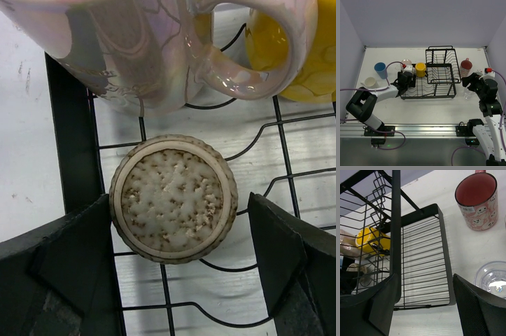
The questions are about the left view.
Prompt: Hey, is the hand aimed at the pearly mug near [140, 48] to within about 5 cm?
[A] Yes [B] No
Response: B

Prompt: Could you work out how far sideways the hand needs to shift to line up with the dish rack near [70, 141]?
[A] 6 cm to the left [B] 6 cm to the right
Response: A

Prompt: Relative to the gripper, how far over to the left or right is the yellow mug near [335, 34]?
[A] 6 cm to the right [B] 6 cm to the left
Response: A

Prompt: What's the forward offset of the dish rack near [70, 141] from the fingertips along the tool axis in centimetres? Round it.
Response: 3 cm

